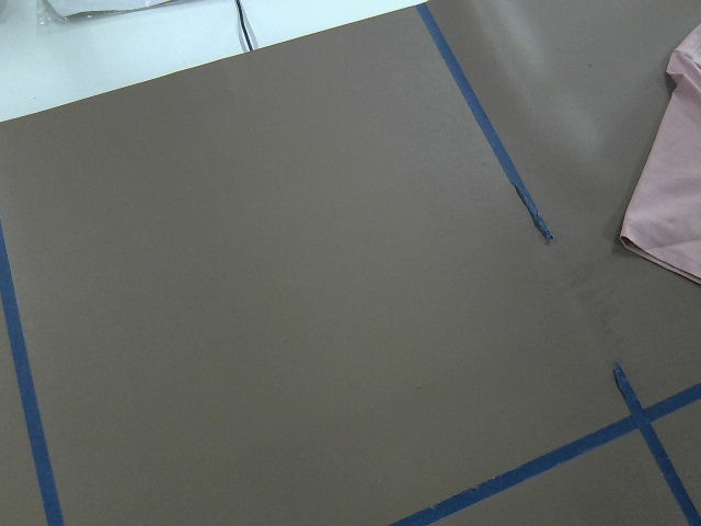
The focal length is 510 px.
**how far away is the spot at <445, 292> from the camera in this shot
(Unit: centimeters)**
The range from the camera to the spot at <445, 292> is 39.4 cm.

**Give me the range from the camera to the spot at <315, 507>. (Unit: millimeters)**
In camera coordinates, the spot at <315, 507> has a depth of 343 mm.

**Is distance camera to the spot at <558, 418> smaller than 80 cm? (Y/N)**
Y.

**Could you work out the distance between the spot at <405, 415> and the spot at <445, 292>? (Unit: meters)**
Straight-line distance, the spot at <405, 415> to the spot at <445, 292>: 0.098 m.

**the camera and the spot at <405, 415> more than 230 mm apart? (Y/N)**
Y.

